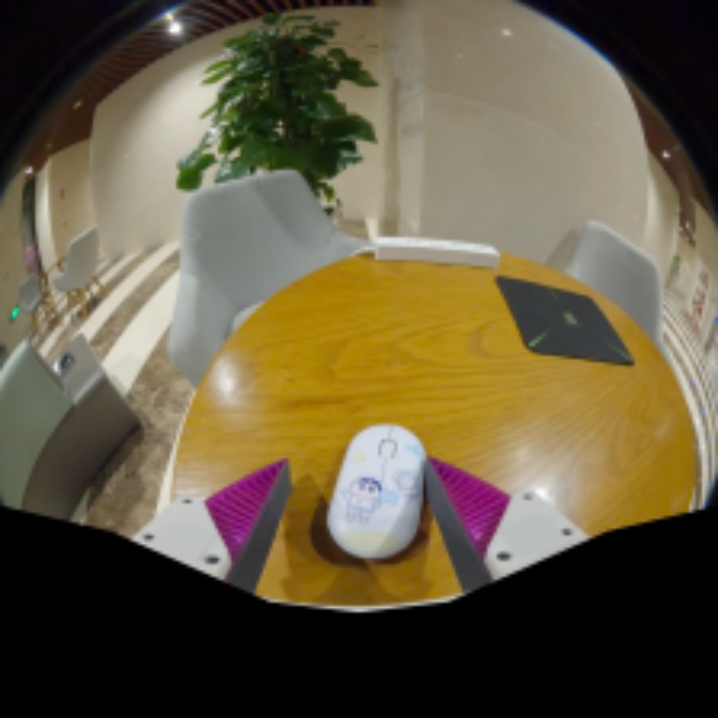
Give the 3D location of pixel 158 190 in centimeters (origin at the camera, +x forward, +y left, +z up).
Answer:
(253.2, 277.9, 231.4)

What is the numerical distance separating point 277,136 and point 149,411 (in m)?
1.552

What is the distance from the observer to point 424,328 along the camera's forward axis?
330 millimetres

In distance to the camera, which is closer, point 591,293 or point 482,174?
point 591,293

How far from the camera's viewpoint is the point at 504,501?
0.096 m

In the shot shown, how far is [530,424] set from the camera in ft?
0.738

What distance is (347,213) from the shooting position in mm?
3067

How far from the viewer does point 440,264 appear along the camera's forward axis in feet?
1.524

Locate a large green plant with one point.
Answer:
(290,97)

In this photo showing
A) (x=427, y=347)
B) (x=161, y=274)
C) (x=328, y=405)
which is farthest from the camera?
(x=161, y=274)

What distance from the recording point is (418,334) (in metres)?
0.320

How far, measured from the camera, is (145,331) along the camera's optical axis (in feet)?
5.308

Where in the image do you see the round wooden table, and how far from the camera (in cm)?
(418, 338), 31.6 cm

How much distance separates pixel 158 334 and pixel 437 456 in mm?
2020

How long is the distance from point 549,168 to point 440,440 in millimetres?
1101

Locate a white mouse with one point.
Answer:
(376, 488)

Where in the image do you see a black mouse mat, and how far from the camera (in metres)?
(562, 315), 0.360 metres

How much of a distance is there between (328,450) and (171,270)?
3.057 metres

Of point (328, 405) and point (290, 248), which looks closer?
point (328, 405)

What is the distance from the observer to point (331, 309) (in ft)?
1.181

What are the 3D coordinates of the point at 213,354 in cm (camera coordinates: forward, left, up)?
(62.5, 36.0, 0.9)
